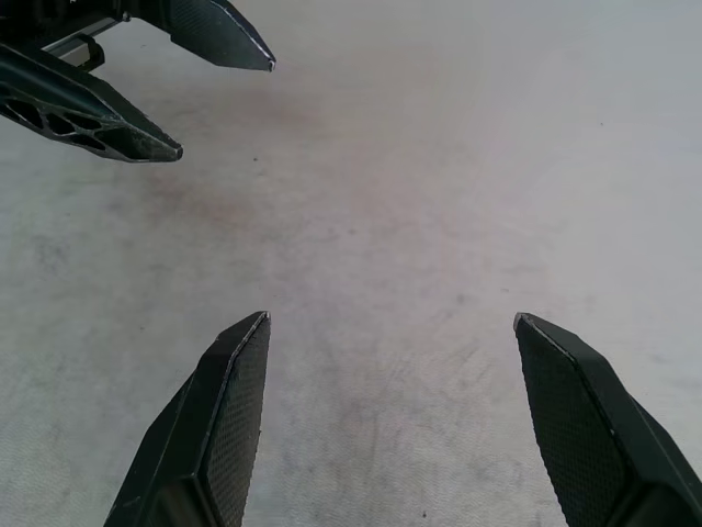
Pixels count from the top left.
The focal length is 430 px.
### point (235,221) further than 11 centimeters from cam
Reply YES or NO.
YES.

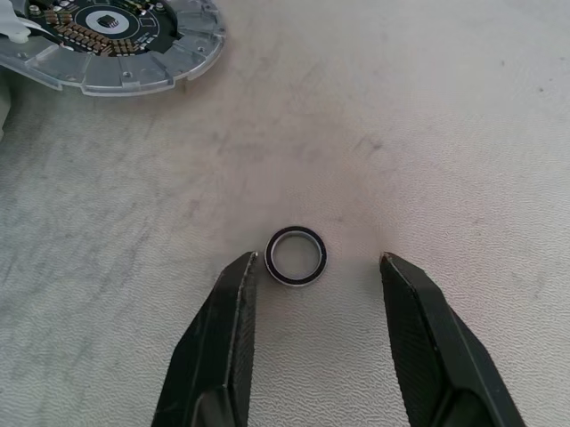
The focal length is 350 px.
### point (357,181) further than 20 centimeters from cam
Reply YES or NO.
NO.

